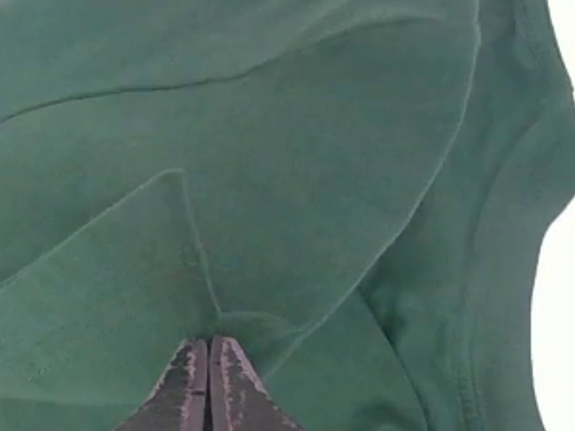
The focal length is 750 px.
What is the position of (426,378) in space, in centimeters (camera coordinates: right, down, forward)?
(5.3, 6.3, 29.0)

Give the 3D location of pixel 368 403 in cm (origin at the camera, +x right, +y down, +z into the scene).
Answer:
(3.1, 7.4, 29.4)

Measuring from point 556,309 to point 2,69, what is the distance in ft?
0.82

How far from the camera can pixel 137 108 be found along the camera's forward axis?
27.8 centimetres

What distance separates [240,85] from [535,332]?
0.17 metres

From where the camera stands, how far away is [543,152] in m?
0.28

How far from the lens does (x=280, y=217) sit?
24.4 cm

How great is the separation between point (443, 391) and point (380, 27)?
0.446ft

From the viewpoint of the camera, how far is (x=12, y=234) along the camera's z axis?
0.946 ft

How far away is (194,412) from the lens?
0.333 ft

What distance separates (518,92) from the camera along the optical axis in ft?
0.91

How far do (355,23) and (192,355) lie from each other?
0.15 metres

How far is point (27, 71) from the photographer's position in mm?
290

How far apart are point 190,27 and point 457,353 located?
156mm

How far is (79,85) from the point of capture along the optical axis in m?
0.29

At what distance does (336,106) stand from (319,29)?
27 millimetres

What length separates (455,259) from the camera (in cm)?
28.1

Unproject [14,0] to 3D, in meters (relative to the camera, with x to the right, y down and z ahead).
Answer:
(-0.108, -0.085, 0.290)
